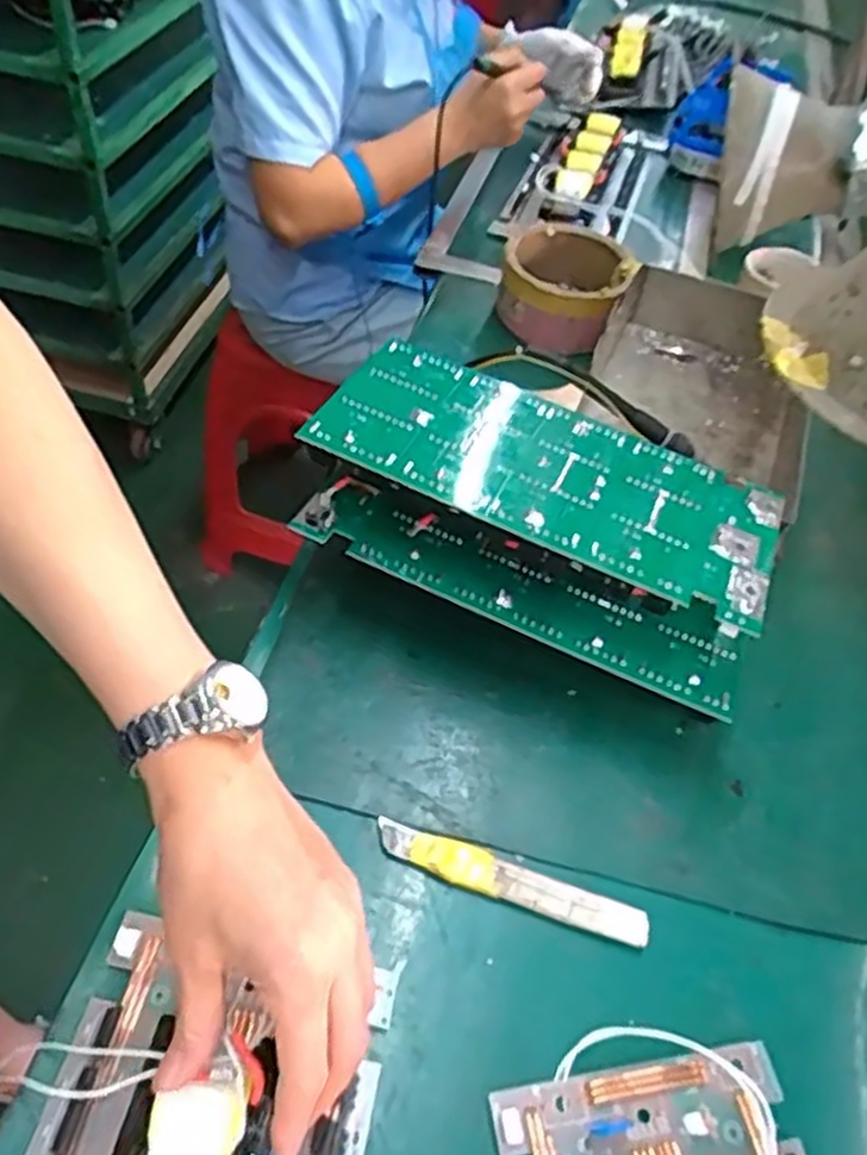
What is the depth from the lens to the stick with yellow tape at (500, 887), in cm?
46.3
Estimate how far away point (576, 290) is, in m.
0.776
